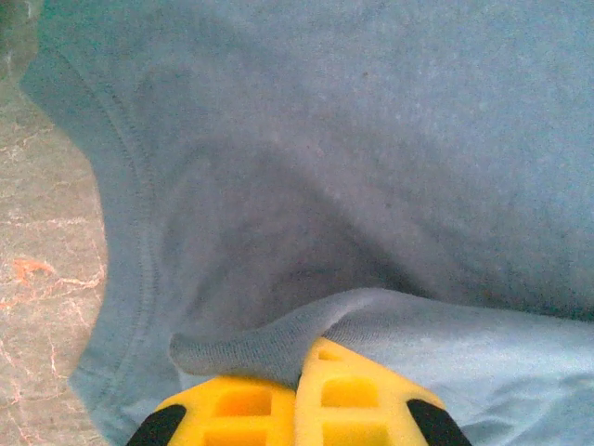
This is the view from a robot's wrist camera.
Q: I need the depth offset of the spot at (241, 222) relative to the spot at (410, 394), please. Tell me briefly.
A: by 4.4 inches
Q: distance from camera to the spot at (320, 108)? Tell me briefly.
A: Around 6.3 inches.
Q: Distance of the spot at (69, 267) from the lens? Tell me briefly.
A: The depth is 7.0 inches.
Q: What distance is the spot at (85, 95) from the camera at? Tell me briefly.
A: Approximately 6.2 inches.
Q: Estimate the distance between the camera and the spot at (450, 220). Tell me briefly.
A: Looks like 7.0 inches.
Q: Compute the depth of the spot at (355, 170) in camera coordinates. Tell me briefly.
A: It's 6.7 inches away.
